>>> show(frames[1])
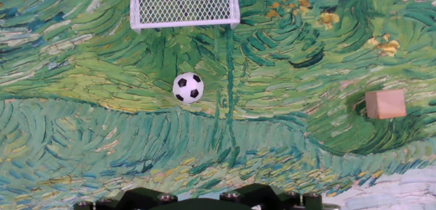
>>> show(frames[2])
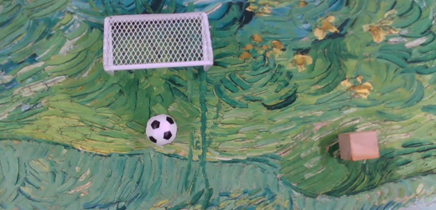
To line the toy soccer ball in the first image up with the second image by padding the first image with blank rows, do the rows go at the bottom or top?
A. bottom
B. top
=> B.
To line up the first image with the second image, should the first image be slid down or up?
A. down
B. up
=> A.
